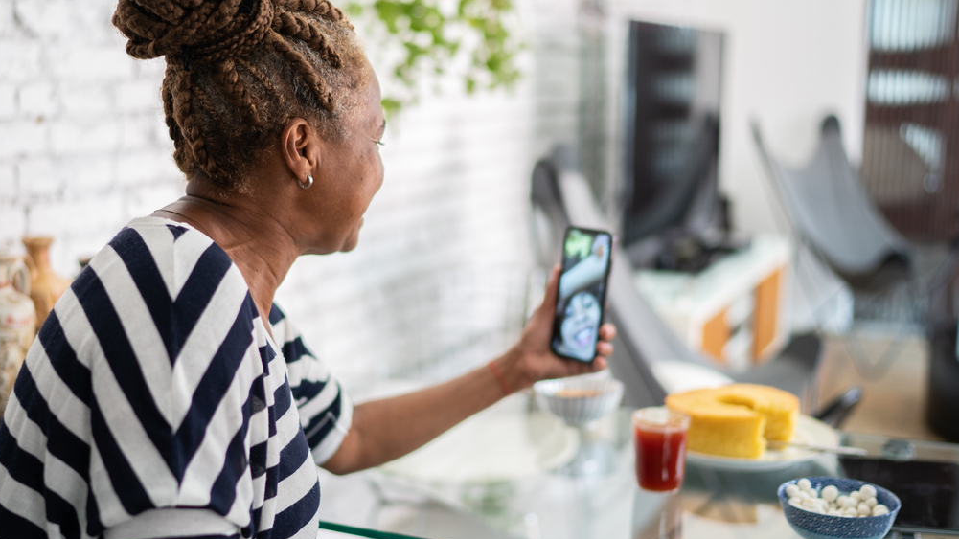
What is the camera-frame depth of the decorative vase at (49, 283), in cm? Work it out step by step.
Edge pixels: (26, 235), (40, 329)
Physical span parallel to the image plane ~ 14.5 cm
Apparent span = sqrt((40 - 26)**2 + (329 - 235)**2) = 95 px
Focal length ~ 960 px
Depth = focal length * physical span / apparent span = 960 * 14.5 / 95 = 146.5 cm
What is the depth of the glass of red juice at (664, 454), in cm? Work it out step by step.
Edge pixels: (660, 406), (660, 492)
Physical span parallel to the image plane ~ 11.2 cm
Apparent span = 492 - 406 = 86 px
Depth = focal length * physical span / apparent span = 960 * 11.2 / 86 = 125.0 cm
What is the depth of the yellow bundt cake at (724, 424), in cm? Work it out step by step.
Edge pixels: (665, 403), (798, 403)
Physical span parallel to the image plane ~ 18.8 cm
Apparent span = 798 - 665 = 133 px
Depth = focal length * physical span / apparent span = 960 * 18.8 / 133 = 135.7 cm
